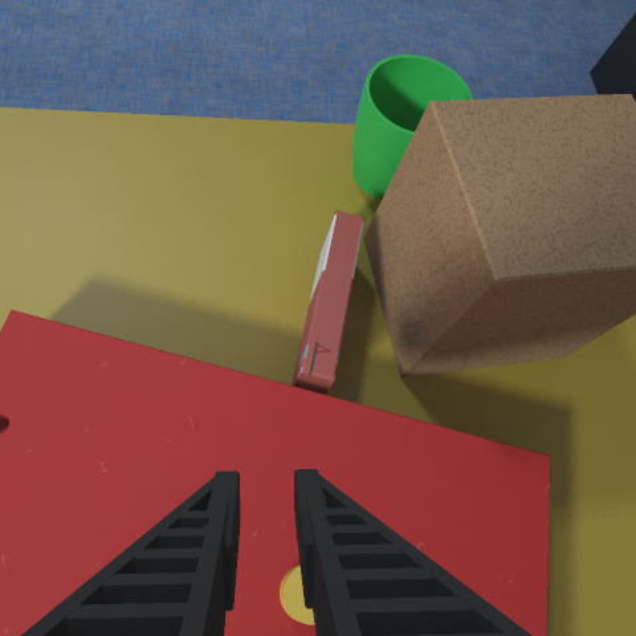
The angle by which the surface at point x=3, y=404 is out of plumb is 90°.
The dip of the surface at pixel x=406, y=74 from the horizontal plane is 87°.
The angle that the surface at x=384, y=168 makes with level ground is 82°.
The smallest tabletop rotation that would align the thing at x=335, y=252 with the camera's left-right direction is 79°.
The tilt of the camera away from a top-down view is 28°.
